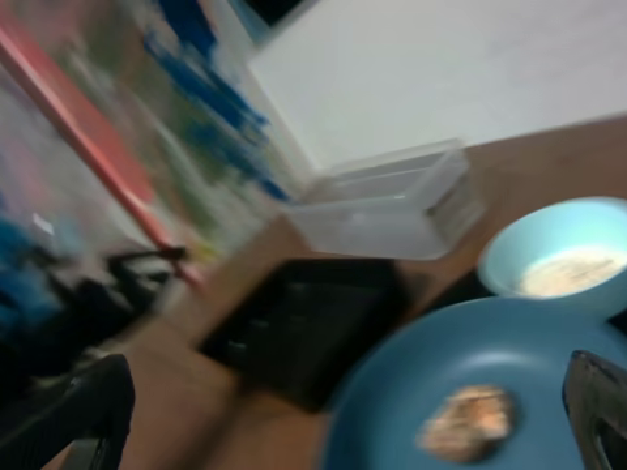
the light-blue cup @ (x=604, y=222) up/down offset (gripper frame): 6.3cm down
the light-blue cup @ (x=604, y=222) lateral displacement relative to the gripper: 20.6cm right
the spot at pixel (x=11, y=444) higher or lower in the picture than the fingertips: lower
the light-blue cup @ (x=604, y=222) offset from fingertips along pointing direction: 24.5cm
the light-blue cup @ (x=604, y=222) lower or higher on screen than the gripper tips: higher
